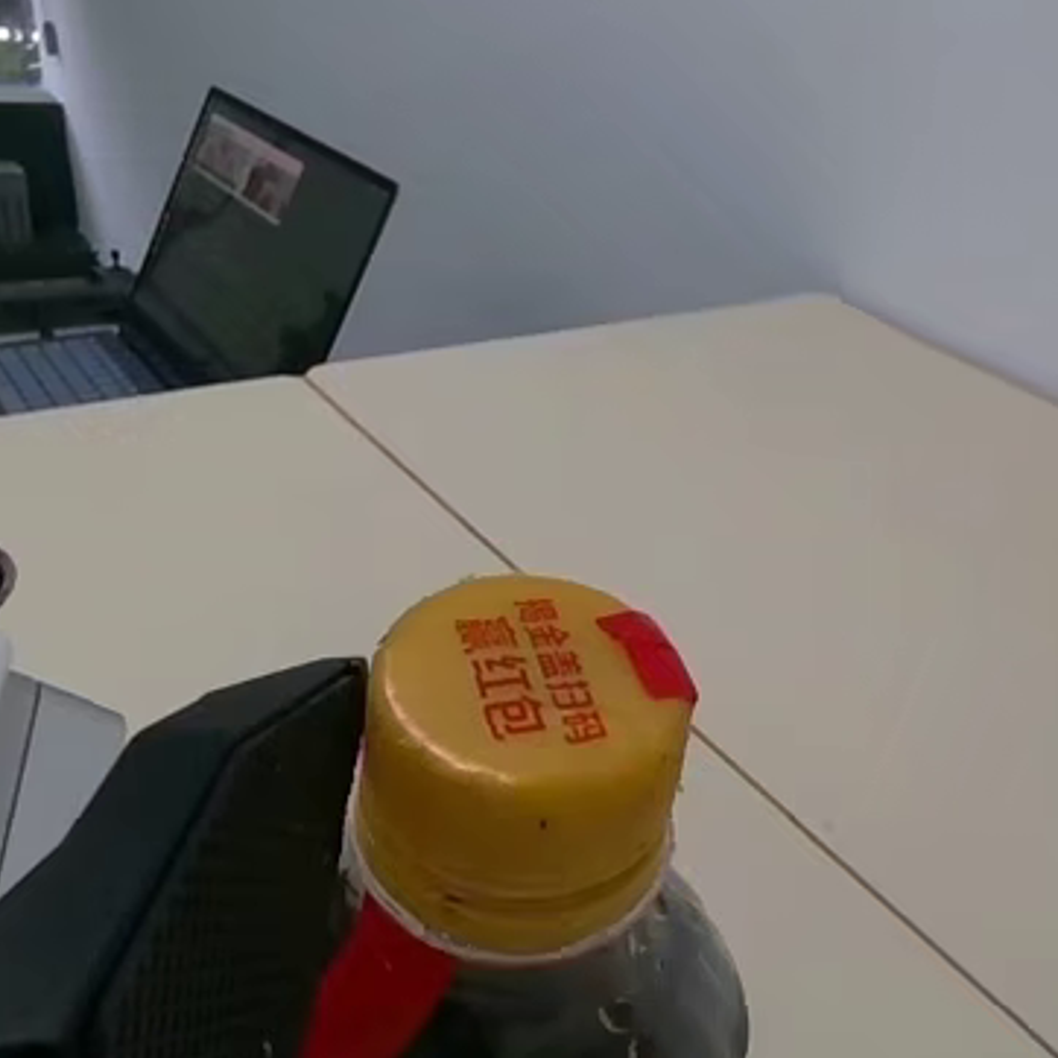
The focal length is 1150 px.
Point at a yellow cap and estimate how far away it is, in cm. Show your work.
Position in the image: (527, 702)
Opposite edges: (501, 954), (544, 580)
Apparent size = sqrt((544 - 501)^2 + (954 - 580)^2) = 376 px
True size ≈ 3.2 cm
Depth = focal length * true size / apparent size = 1150 * 3.2 / 376 = 9.8 cm
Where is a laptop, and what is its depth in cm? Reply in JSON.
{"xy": [191, 328], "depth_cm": 86.6}
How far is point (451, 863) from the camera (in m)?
0.094
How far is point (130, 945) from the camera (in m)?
0.060
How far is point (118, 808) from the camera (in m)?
0.070
